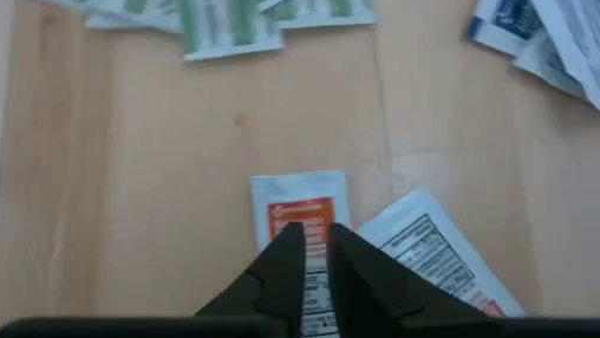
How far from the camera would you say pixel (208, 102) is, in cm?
13.3 cm
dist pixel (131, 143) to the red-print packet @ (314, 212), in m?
0.067 m
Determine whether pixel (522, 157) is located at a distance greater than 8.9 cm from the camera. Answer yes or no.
Yes
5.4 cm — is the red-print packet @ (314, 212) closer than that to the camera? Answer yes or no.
No
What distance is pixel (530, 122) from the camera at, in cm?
13.4 cm
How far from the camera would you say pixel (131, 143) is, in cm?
13.0 cm
